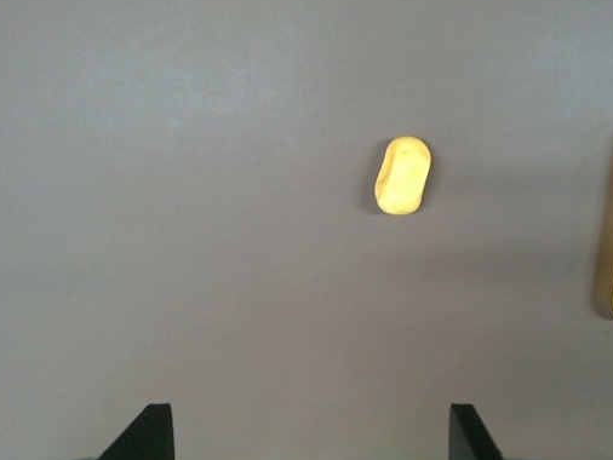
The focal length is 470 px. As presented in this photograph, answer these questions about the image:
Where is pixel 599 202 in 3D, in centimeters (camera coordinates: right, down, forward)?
(36.7, -3.5, 56.3)

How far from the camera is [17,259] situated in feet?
2.19

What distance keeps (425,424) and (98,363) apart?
1.581ft

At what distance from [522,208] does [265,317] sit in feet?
1.20

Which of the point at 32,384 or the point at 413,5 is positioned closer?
the point at 413,5

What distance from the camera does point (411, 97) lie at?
0.56 m

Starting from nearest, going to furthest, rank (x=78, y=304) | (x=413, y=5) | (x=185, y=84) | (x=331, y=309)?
(x=413, y=5)
(x=185, y=84)
(x=331, y=309)
(x=78, y=304)

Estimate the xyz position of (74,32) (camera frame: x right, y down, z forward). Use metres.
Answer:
(-0.275, -0.235, 0.593)

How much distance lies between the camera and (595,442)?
62.8 centimetres

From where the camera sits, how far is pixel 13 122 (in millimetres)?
626

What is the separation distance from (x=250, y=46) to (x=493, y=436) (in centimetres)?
62.1

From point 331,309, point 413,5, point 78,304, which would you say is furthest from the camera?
point 78,304

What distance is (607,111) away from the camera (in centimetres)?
54.1

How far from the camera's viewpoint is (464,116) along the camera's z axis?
56.1cm

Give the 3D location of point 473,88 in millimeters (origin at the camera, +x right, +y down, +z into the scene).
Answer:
(198, -168, 554)

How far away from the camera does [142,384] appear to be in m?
0.69

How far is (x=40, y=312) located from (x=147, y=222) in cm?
21.5

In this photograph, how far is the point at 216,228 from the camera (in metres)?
0.62

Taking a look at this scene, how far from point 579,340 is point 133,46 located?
2.244 ft

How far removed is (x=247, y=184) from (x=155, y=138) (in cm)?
12.7

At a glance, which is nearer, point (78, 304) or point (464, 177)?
point (464, 177)

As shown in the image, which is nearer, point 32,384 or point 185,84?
point 185,84

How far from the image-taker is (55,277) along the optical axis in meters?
0.67
